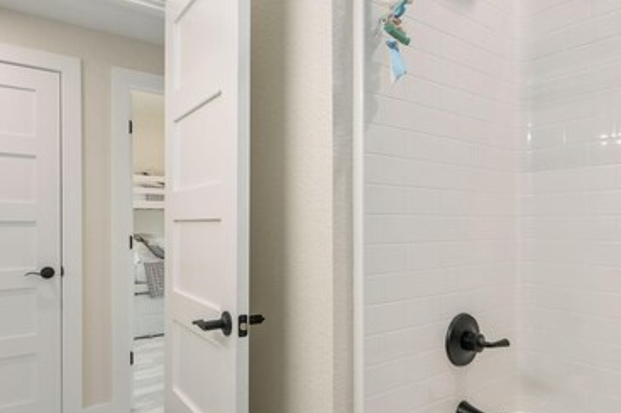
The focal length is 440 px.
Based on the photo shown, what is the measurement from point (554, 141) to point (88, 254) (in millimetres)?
2478

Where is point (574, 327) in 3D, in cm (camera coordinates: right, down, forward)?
(86, 39, 136)

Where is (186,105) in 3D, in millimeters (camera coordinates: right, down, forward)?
(-400, -333, 1505)

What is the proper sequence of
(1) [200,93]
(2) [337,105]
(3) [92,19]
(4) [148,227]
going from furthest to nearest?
(4) [148,227] → (3) [92,19] → (1) [200,93] → (2) [337,105]

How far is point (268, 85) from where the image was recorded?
1409 millimetres

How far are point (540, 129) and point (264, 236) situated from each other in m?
1.01

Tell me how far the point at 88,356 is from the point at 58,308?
1.08 ft

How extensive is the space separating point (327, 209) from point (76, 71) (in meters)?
2.13

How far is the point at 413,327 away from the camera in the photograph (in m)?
1.21

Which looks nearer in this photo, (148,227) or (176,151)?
(176,151)

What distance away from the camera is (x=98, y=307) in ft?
8.82

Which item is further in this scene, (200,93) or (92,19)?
(92,19)

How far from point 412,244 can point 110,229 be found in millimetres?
2095

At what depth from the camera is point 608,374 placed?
4.16 ft

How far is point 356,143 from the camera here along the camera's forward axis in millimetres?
1123

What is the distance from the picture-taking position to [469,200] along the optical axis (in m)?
1.36

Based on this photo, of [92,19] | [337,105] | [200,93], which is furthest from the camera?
[92,19]

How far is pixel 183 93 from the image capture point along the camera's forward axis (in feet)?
5.03

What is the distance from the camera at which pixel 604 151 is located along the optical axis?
129 centimetres

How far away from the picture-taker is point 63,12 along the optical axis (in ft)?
7.99

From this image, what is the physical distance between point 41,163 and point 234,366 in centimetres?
200

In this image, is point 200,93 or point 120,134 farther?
point 120,134

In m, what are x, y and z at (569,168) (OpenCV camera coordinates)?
(0.85, -0.13, 1.38)
